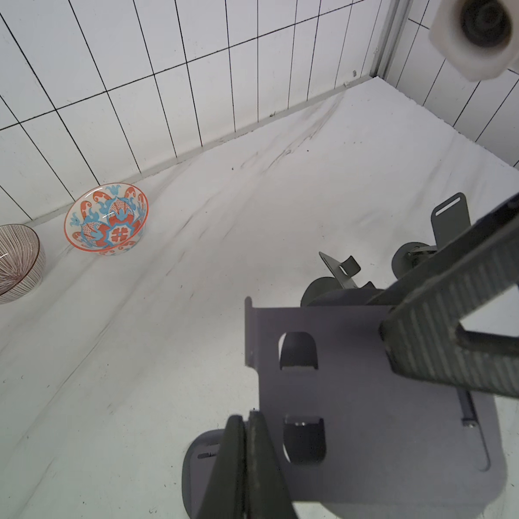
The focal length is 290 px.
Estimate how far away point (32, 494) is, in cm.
30.4
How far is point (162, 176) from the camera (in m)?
0.53
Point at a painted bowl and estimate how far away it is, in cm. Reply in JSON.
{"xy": [105, 219], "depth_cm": 47.0}
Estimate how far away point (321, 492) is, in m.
0.09
